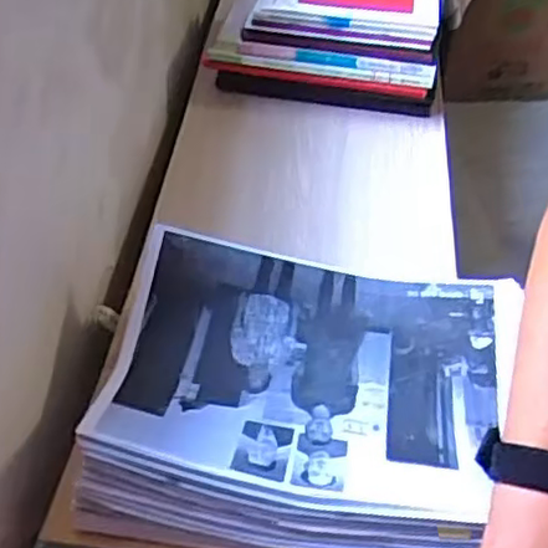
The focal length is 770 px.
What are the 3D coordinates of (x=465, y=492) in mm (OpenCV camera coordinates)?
(119, 136, 490)

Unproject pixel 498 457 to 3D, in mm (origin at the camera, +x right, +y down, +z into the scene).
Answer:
(116, 95, 407)

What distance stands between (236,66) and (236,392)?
1.531ft

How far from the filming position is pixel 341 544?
50.1cm

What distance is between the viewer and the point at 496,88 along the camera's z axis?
2.131m

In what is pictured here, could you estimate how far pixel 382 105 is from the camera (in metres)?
0.887

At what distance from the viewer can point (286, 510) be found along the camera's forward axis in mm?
498

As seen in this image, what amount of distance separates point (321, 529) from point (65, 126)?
35.7 centimetres

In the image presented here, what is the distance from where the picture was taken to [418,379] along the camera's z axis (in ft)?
1.875

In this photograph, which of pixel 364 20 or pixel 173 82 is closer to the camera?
pixel 364 20

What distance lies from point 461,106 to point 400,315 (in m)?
1.647

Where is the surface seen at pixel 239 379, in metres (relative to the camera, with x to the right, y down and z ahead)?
(-0.026, 0.077, 0.568)

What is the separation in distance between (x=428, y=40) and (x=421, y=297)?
354 mm

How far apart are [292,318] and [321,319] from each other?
0.073 feet

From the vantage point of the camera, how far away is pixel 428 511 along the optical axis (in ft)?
1.584

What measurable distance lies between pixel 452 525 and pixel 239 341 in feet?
0.669

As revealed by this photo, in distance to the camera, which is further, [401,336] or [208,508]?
[401,336]

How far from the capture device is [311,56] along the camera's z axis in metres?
0.862

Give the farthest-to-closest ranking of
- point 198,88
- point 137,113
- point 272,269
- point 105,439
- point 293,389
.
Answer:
point 198,88 > point 137,113 > point 272,269 > point 293,389 > point 105,439

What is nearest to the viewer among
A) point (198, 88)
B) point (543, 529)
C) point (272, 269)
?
point (543, 529)

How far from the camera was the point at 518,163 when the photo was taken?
6.744 ft

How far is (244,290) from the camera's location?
0.613 m
